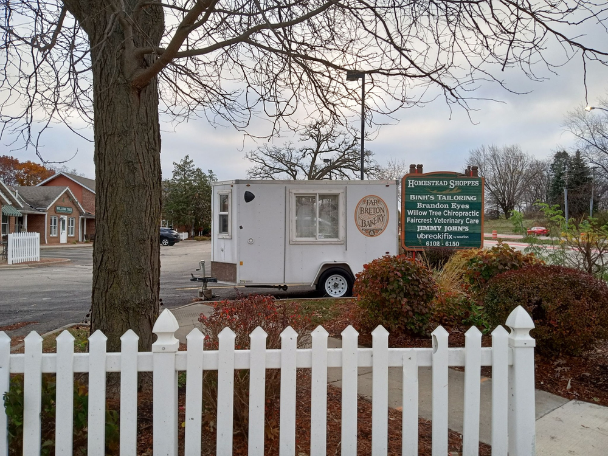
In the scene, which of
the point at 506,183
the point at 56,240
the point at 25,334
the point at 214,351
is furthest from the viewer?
the point at 506,183

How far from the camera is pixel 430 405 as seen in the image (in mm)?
3799

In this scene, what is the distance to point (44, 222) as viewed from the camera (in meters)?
36.6

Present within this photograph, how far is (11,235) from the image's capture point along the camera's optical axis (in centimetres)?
1958

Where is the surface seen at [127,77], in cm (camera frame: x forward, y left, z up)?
(363, 146, 124)

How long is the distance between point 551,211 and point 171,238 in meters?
37.1

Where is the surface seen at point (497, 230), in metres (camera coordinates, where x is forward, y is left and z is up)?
(50.53, -22.17, -0.24)

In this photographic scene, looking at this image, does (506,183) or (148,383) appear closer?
(148,383)

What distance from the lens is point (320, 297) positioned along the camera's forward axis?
10.1 meters

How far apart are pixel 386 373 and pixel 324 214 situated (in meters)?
7.55

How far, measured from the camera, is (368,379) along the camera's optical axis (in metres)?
4.43

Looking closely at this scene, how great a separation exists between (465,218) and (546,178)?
2419 inches

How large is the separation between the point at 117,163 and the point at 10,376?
5.53 ft

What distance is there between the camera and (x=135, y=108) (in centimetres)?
362

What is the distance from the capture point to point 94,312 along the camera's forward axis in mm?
3619

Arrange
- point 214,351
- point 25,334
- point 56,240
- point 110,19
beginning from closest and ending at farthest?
point 214,351
point 110,19
point 25,334
point 56,240

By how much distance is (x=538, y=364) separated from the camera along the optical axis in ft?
15.6

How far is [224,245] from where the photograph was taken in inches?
401

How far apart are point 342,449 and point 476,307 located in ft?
15.7

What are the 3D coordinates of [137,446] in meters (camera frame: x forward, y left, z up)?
(2.73, 1.04, -1.36)

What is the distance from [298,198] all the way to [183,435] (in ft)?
23.7

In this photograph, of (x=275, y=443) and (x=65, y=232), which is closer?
(x=275, y=443)

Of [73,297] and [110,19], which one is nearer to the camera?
[110,19]
